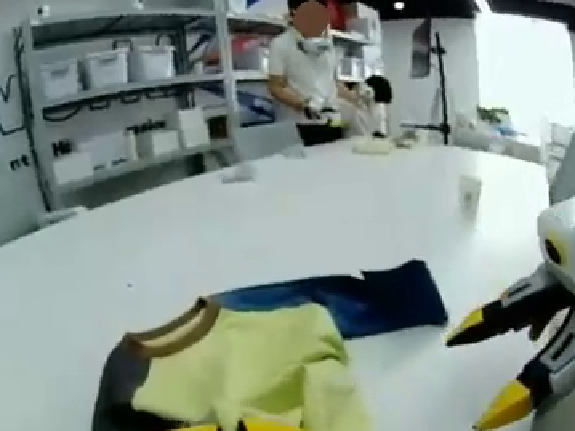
Can you tell me which is farther away, the spot at pixel (249, 71) or the spot at pixel (116, 71)?
(A) the spot at pixel (249, 71)
(B) the spot at pixel (116, 71)
(A)

How far away does the spot at pixel (273, 36) sit from the point where this was shot?
(A) 3.49 m
(B) 1.79 m
(A)

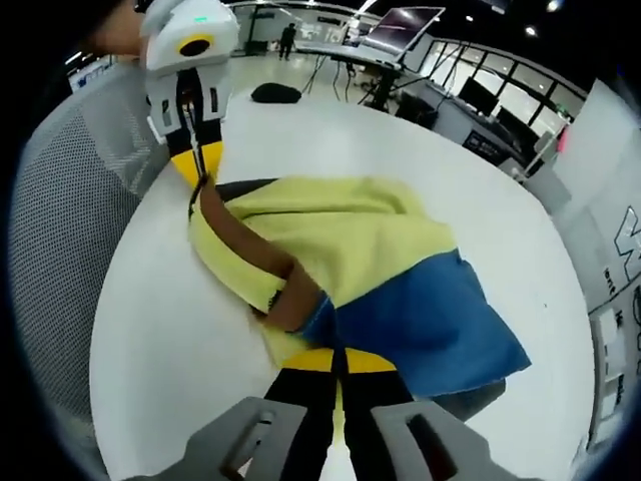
Can you tell me which is farther away, the spot at pixel (492, 193) or the spot at pixel (215, 177)?
(A) the spot at pixel (215, 177)
(B) the spot at pixel (492, 193)
(B)

How far away does the spot at pixel (294, 284) sit from the point where this was shot?
(A) 0.20 m
(B) 0.32 m
(C) 0.13 m
(D) 0.08 m
(C)

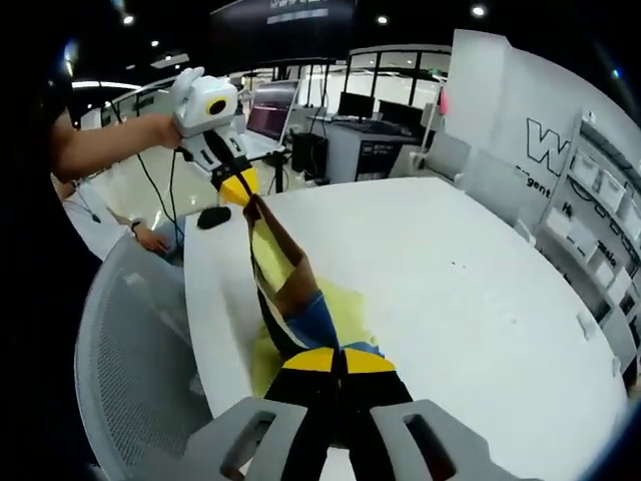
Can you tell me which is farther away, the spot at pixel (300, 136) or the spot at pixel (438, 159)?
(A) the spot at pixel (438, 159)
(B) the spot at pixel (300, 136)
(B)

How far away does the spot at pixel (466, 294) sit from the point where this was shot?
(A) 0.41 m
(B) 0.22 m
(A)

